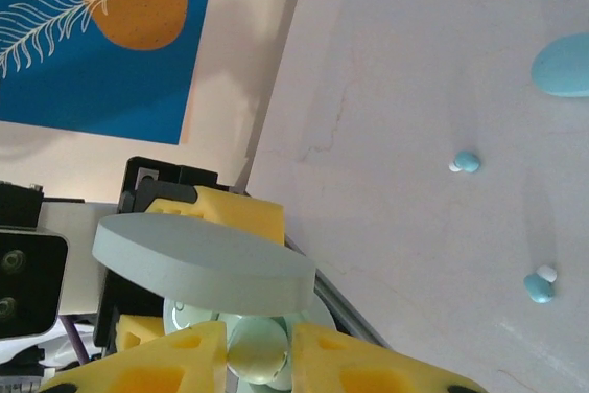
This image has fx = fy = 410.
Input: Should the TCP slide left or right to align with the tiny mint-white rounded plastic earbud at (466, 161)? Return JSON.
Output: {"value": "right"}
